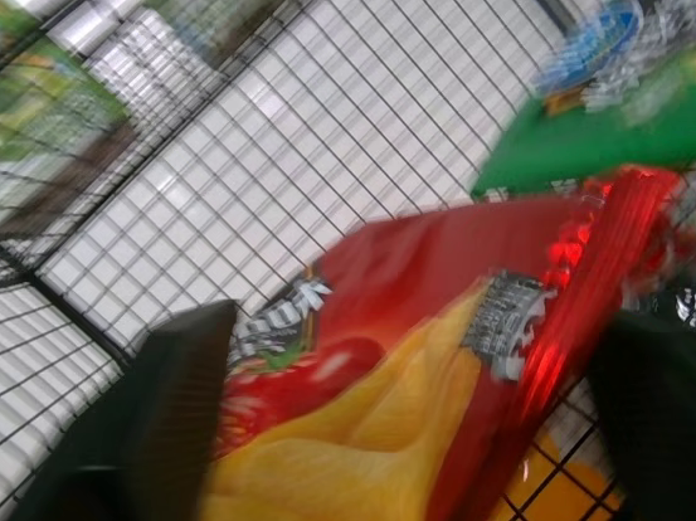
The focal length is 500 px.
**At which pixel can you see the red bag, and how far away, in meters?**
397,349, 0.104 m

